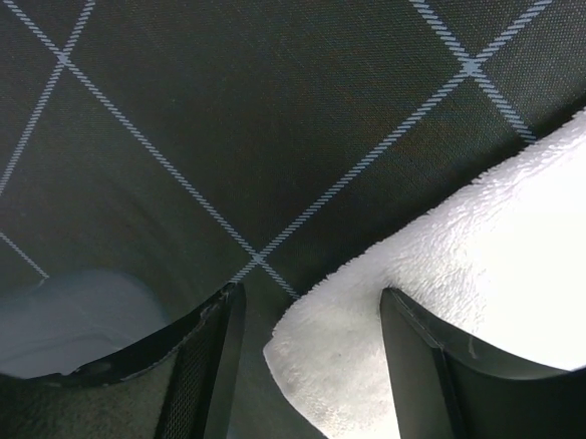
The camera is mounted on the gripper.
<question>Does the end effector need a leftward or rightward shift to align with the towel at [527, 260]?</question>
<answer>Right.</answer>
